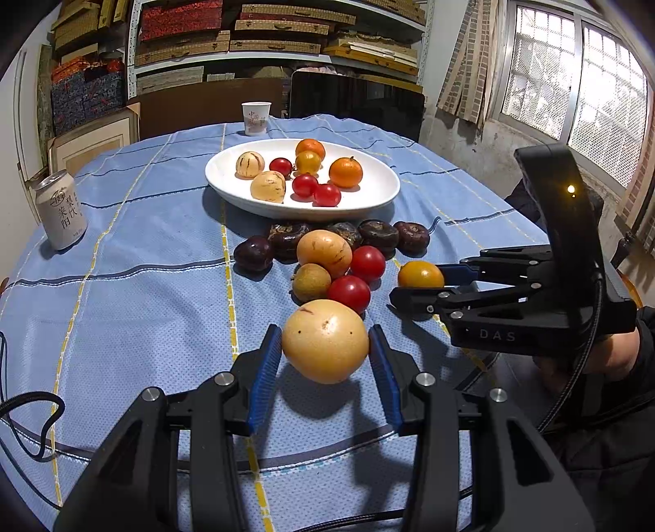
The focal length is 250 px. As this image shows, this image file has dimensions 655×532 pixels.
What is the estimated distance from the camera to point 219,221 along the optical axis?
253 mm

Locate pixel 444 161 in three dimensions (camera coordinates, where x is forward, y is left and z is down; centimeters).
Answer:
(52.3, -29.4, -26.4)

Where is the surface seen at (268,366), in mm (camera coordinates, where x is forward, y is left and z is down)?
(88, 21, 36)

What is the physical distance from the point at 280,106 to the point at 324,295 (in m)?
1.446

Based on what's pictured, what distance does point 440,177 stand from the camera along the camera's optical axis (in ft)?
1.484

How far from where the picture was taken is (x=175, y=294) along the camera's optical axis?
0.176 m

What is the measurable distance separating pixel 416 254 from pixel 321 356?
189 mm

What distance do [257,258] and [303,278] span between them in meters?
0.043

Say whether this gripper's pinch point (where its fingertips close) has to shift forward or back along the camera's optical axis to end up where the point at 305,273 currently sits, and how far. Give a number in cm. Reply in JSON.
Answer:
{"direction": "forward", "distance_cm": 5.2}

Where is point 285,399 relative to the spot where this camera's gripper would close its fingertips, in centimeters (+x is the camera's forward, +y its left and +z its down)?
(0.1, 2.2, 4.0)

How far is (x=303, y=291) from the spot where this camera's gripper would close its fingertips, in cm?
5.4

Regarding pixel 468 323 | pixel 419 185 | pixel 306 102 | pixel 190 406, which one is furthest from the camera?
pixel 306 102

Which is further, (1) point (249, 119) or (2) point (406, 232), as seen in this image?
(1) point (249, 119)

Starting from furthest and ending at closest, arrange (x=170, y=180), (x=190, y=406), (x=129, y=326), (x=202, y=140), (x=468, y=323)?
(x=202, y=140) > (x=170, y=180) > (x=129, y=326) > (x=468, y=323) > (x=190, y=406)

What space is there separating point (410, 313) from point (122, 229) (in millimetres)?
324

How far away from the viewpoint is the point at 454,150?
146.3 centimetres

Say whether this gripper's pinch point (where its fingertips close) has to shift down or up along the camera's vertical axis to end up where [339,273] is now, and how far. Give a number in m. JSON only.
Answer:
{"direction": "up", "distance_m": 0.032}

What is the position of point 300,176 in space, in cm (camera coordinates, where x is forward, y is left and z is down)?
(28.1, 2.8, -10.9)

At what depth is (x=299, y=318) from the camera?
0.114 m

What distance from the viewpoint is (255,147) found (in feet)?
1.210

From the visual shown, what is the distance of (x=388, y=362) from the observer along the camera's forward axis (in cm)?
8.5

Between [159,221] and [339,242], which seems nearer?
[339,242]

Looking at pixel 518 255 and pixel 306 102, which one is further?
pixel 306 102

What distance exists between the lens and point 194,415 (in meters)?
0.055

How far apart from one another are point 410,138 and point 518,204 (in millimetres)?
982

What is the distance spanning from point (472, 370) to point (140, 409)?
193 millimetres

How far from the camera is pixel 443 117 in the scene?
4.706ft
